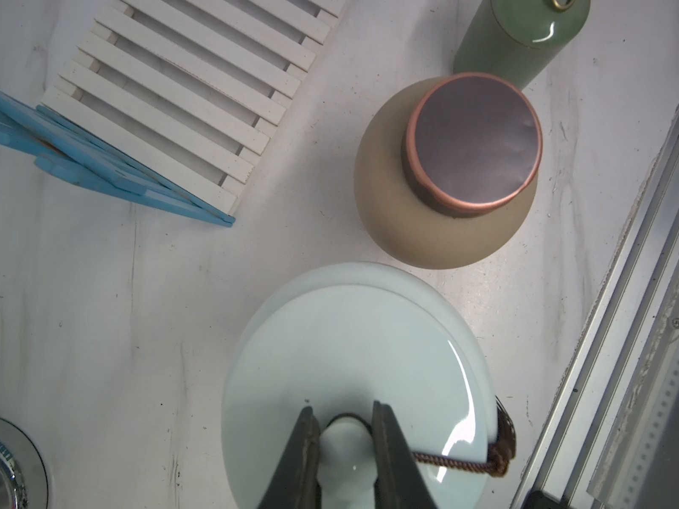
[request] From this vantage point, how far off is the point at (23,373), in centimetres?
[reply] about 27.5 cm
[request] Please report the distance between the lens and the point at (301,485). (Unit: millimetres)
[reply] about 57 mm
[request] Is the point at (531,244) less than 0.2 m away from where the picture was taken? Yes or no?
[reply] no
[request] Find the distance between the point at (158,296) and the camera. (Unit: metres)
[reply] about 0.281 m
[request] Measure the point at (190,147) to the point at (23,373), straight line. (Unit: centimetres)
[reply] about 25.8 cm
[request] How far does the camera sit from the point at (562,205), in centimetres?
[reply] about 29.7 cm
